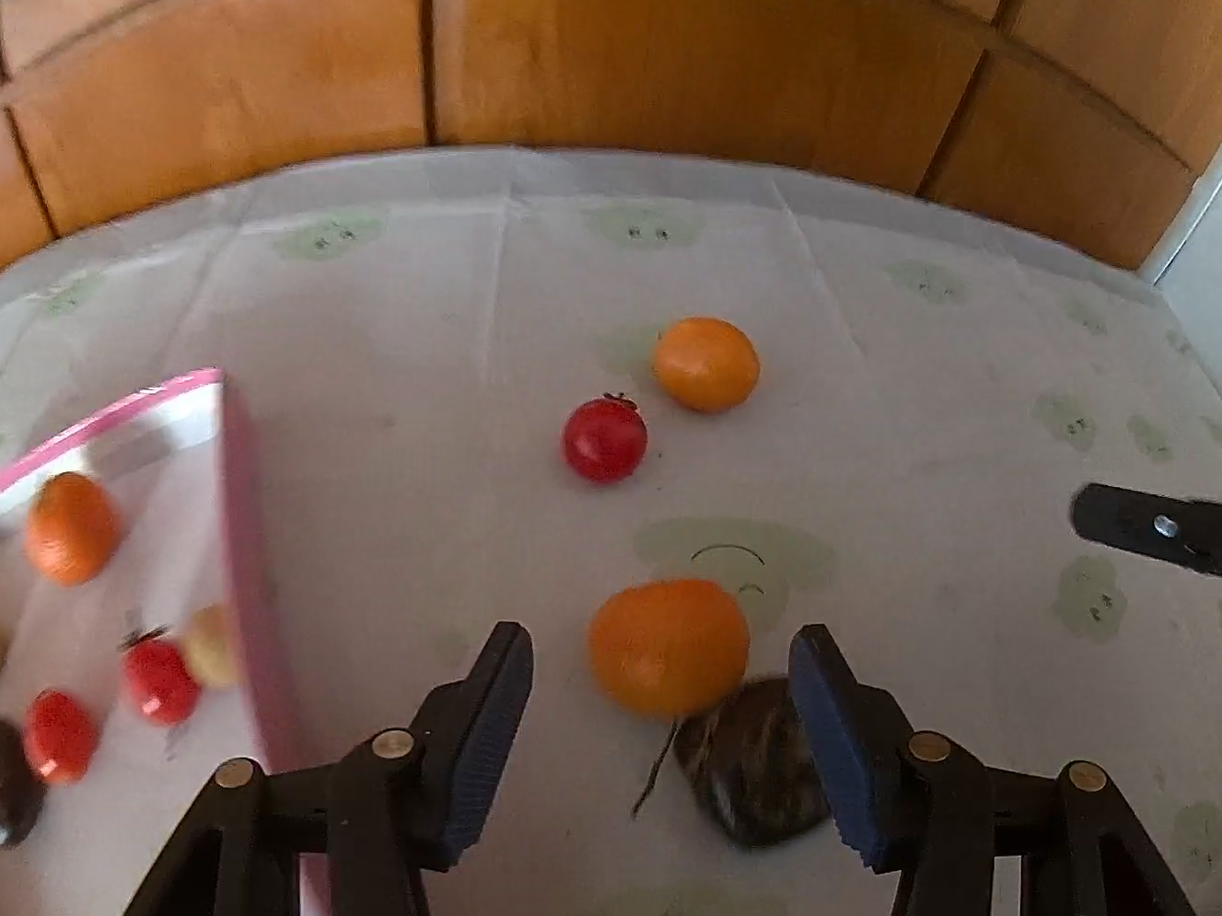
Input: What gripper opening do I need for the red tomato-like fruit?
Output: 29 mm
Input: Which has the larger distance to the camera, the pink-rimmed tray or the tablecloth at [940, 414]?
Output: the tablecloth
